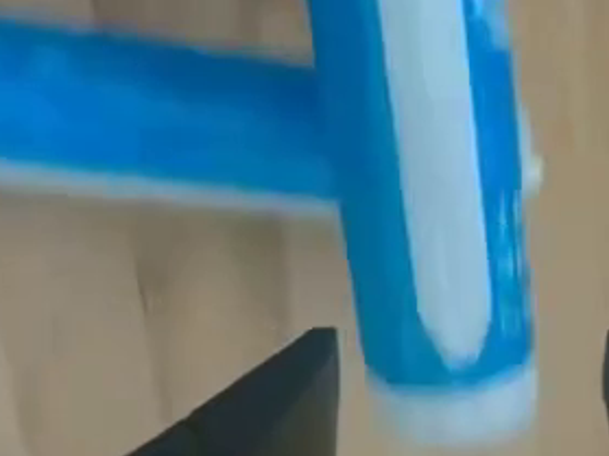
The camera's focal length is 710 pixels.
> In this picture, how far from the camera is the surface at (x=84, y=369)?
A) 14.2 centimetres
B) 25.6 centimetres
B) 25.6 centimetres
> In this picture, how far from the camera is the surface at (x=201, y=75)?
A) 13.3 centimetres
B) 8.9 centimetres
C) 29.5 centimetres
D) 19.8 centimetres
D) 19.8 centimetres
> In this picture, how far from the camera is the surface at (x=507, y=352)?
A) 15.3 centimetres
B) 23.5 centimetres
A) 15.3 centimetres
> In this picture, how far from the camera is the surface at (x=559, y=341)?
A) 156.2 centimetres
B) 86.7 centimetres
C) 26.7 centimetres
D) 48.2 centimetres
C) 26.7 centimetres
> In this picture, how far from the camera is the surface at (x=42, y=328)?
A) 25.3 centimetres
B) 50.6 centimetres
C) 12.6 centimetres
A) 25.3 centimetres
